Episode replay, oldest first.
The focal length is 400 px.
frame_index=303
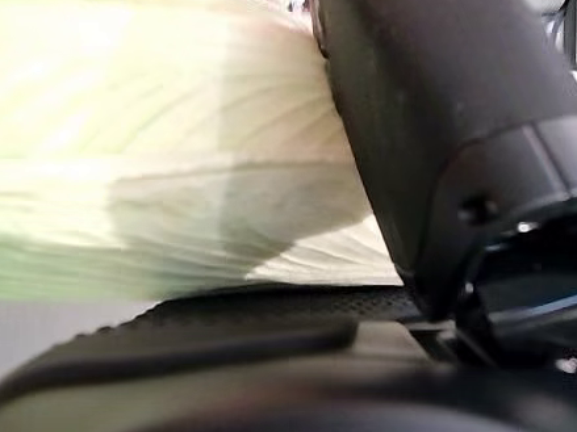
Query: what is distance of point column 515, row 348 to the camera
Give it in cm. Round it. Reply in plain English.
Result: The range from the camera to point column 515, row 348 is 5 cm.
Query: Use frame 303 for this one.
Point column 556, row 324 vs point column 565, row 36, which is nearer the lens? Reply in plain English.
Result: Looking at point column 556, row 324 and point column 565, row 36, what sits nearer the lens is point column 556, row 324.
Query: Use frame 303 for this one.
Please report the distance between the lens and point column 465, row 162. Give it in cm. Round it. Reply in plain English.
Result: The distance between the lens and point column 465, row 162 is 5 cm.
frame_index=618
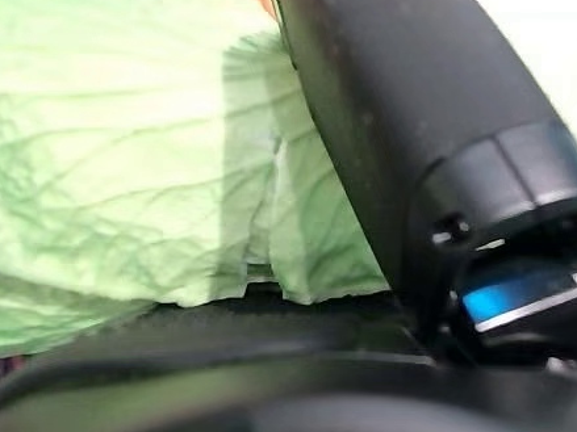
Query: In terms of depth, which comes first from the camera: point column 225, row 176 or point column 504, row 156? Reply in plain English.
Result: Looking at point column 225, row 176 and point column 504, row 156, the camera sits closer to point column 504, row 156.
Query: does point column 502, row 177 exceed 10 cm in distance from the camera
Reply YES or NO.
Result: NO
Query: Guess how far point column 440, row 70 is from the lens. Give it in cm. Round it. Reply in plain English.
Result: The distance between the camera and point column 440, row 70 comes out to 6 cm.
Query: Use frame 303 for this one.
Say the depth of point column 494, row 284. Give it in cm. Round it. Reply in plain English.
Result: Looking through the camera, point column 494, row 284 is about 5 cm away.
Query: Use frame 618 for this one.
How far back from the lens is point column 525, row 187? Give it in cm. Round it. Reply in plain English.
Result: The distance from the camera to point column 525, row 187 is 5 cm.
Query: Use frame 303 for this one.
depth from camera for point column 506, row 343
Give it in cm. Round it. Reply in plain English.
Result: Point column 506, row 343 lies at roughly 5 cm from the camera.
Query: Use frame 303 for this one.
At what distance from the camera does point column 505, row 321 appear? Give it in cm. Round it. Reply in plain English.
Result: In camera coordinates, point column 505, row 321 has a depth of 5 cm.
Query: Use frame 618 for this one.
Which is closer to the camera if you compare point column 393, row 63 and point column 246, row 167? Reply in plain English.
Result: Measured from the camera, the closer of point column 393, row 63 and point column 246, row 167 is point column 393, row 63.
